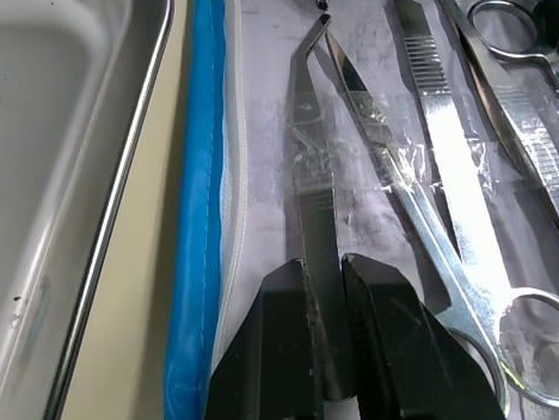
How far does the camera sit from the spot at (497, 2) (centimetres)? ~16.0 centimetres
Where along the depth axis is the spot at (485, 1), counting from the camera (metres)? ~0.160 metres
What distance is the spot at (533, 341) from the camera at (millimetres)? ~105 millimetres
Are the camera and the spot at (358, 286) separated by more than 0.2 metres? no
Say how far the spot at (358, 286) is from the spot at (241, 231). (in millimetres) ~40 millimetres
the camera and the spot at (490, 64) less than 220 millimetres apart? yes
